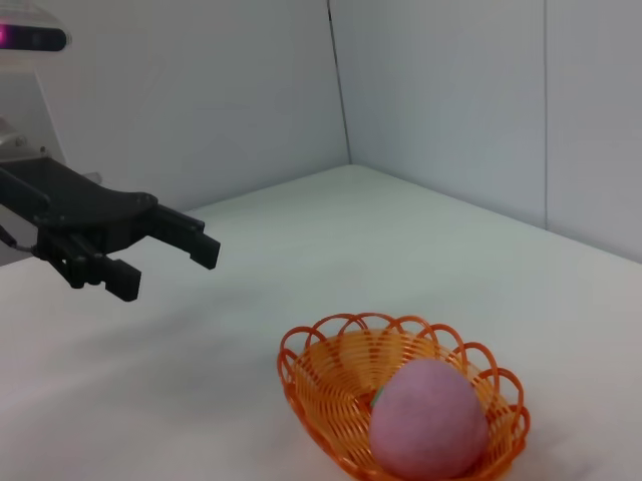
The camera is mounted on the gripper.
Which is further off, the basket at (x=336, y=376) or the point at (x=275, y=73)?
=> point at (x=275, y=73)
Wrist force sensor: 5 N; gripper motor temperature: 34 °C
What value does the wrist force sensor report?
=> 5 N
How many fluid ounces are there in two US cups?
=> 16 fluid ounces
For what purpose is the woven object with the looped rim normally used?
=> It is normally used to hold or carry items such as fruit or bread.
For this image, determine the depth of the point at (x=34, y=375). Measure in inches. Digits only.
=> 20.2
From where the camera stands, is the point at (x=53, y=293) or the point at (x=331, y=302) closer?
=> point at (x=331, y=302)
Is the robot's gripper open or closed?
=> The gripper is open, with a visible gap between its two fingers.
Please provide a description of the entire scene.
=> An orange woven basket with a looped rim rests on a white surface and holds a rounded pink object. A black two-fingered gripper extends into view from the left. Plain, pale walls or panels enclose the area in the background.
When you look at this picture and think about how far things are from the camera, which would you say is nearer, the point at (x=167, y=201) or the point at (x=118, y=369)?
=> point at (x=118, y=369)
